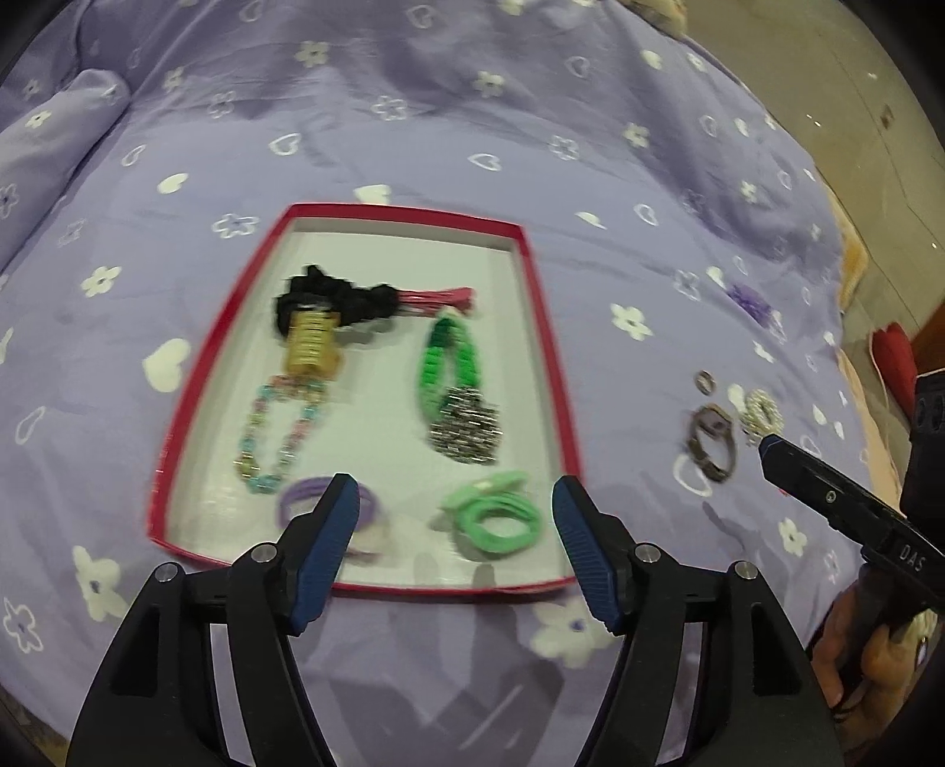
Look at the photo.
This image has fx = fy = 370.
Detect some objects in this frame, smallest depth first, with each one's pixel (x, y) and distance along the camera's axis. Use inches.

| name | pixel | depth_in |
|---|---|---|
| purple hair tie | [311, 489] | 6.2 |
| pastel bead bracelet | [279, 387] | 7.8 |
| white red-rimmed tray | [370, 426] | 7.8 |
| silver chain | [467, 429] | 7.8 |
| black scrunchie | [354, 304] | 8.4 |
| brown bracelet | [711, 419] | 9.7 |
| small ring | [705, 383] | 11.2 |
| purple hair tie | [749, 300] | 14.6 |

